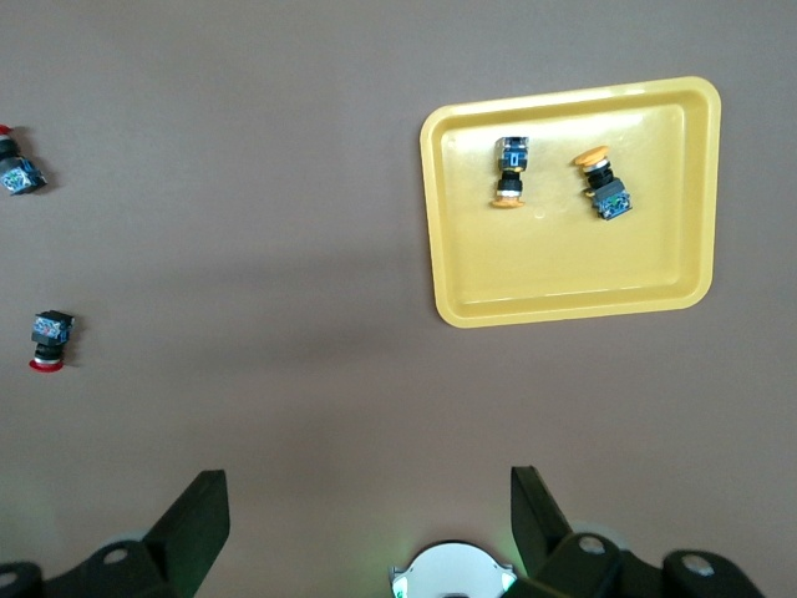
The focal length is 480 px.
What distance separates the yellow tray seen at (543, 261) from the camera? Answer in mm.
Approximately 605 millimetres.
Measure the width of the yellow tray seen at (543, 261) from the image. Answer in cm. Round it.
Approximately 33 centimetres.
